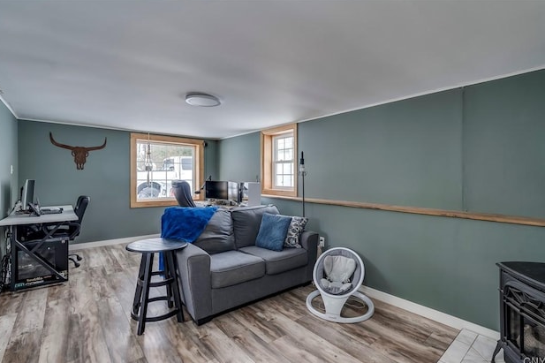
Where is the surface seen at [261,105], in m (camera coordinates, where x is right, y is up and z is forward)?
(-0.12, 0.92, 3.24)

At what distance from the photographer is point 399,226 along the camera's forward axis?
2.82m

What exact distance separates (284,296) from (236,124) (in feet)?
9.13

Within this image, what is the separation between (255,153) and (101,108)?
2.48 metres

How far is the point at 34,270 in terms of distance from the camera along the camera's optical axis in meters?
3.21

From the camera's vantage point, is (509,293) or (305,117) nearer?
(509,293)

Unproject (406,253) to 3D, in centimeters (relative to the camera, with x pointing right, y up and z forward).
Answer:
(141, -76, 275)

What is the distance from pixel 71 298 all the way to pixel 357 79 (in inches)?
146

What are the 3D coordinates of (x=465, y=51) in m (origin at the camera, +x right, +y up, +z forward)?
(1.32, 0.89, 1.81)

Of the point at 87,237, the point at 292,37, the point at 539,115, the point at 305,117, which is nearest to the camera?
the point at 292,37

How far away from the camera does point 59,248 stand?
11.1ft

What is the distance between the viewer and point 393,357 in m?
1.99

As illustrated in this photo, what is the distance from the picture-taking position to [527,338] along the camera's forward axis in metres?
1.66

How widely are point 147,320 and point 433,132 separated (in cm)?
318

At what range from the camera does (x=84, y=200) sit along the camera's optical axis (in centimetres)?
389

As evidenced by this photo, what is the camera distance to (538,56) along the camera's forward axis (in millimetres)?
1855

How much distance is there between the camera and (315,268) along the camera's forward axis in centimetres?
286

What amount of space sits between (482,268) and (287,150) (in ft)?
10.1

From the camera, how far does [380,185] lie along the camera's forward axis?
3052 millimetres

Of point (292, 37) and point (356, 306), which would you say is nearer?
point (292, 37)

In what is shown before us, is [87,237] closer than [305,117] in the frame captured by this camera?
No

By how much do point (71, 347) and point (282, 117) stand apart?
3.29m

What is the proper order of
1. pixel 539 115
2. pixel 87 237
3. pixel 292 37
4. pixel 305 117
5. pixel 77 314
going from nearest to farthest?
pixel 292 37 → pixel 539 115 → pixel 77 314 → pixel 305 117 → pixel 87 237
